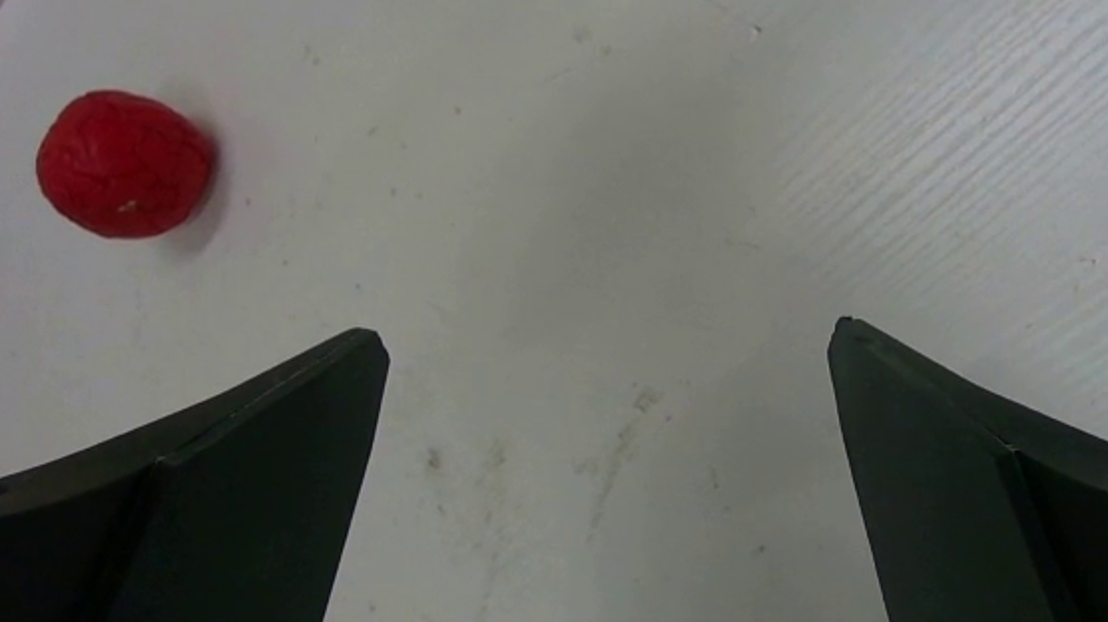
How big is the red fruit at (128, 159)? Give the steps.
Real span ≈ 6.4 cm
Endpoints: (93, 231), (157, 103)
Span in pixels = sqrt((157 - 93)^2 + (231 - 103)^2) = 143 px
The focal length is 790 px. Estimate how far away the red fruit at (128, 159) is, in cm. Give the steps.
Distance = focal length * real span / span in pixels = 790 * 6.4 / 143 = 35.4 cm
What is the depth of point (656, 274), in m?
0.261
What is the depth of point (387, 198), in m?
0.322
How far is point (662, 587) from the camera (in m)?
0.254
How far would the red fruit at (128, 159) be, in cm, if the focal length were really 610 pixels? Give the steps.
Distance = focal length * real span / span in pixels = 610 * 6.4 / 143 = 27.3 cm
